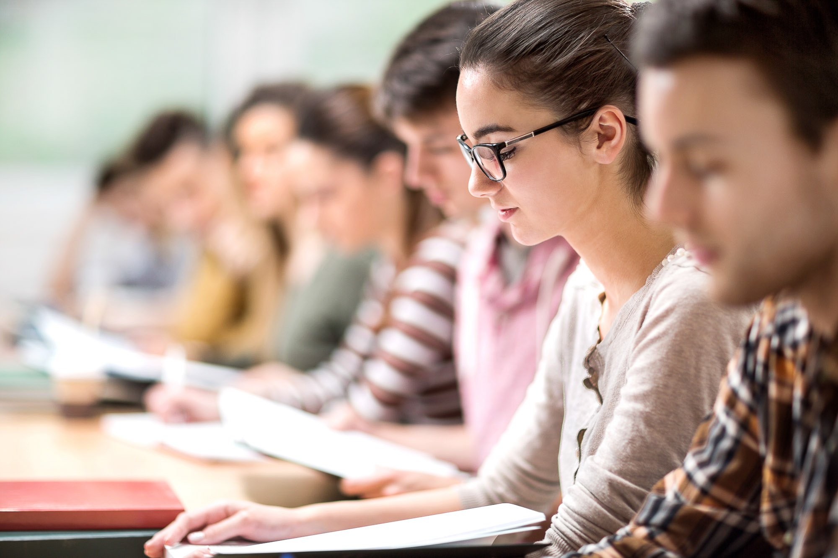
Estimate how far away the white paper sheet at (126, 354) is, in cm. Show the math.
Edge pixels: (33, 314), (235, 380)
Physical span: about 33.8 cm
Span in pixels = sqrt((235 - 33)^2 + (380 - 314)^2) = 213 px
Focal length: about 1890 px
Distance = focal length * physical span / span in pixels = 1890 * 33.8 / 213 = 299.9 cm
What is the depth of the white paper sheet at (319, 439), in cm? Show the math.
Edge pixels: (218, 395), (458, 475)
Physical span: about 29.9 cm
Span in pixels = sqrt((458 - 218)^2 + (475 - 395)^2) = 253 px
Distance = focal length * physical span / span in pixels = 1890 * 29.9 / 253 = 223.4 cm
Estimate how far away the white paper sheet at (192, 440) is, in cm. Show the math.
Edge pixels: (106, 431), (259, 453)
Physical span: about 20.5 cm
Span in pixels = sqrt((259 - 106)^2 + (453 - 431)^2) = 155 px
Distance = focal length * physical span / span in pixels = 1890 * 20.5 / 155 = 250.0 cm
